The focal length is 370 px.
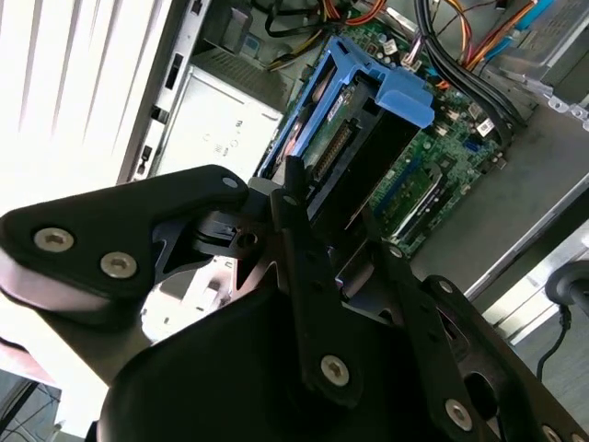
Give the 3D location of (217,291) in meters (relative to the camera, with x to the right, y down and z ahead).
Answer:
(-0.121, 0.115, 0.576)

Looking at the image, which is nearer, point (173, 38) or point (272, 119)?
point (173, 38)

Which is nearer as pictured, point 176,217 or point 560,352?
point 176,217

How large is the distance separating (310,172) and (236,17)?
17.6 cm

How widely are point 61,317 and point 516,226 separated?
0.389 meters

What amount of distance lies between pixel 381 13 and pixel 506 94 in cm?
17.3

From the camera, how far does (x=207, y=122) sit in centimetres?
29.2

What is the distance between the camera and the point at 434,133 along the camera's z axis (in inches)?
16.50

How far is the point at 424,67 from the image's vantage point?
0.370 m

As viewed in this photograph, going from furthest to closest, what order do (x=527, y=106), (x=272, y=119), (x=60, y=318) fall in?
(x=527, y=106) → (x=272, y=119) → (x=60, y=318)

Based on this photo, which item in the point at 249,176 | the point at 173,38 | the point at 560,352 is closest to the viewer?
the point at 173,38

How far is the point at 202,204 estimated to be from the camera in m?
0.098

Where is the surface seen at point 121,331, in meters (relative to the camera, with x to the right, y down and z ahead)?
(-0.033, 0.022, 0.069)

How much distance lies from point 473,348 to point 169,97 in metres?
0.260

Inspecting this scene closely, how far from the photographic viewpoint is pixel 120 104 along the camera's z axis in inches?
17.63

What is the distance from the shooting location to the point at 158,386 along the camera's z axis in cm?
5.7

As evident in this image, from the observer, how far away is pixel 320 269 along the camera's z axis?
0.294ft

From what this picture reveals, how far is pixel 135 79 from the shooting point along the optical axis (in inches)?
17.00

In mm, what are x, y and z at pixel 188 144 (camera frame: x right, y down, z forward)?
(-88, -62, 302)

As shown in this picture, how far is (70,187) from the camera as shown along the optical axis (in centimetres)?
51.4

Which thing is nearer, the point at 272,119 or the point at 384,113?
the point at 384,113

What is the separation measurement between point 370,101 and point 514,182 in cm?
34.4

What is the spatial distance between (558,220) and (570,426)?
274 millimetres
